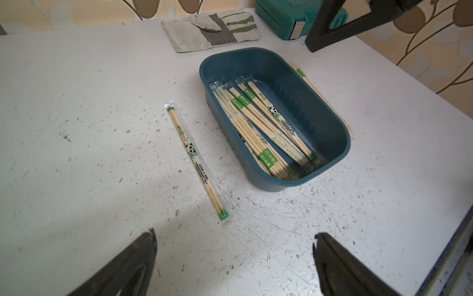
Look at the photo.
1. Would you say the end effector should go up or down, in its camera view, to point directly at the storage box at (296, 101)?
up
2. Should the end effector go left or right so it's aligned with the storage box at (296, 101)?
right
3. What distance along the pointing axis separates the jaws from the storage box at (296, 101)?
around 9.7 inches
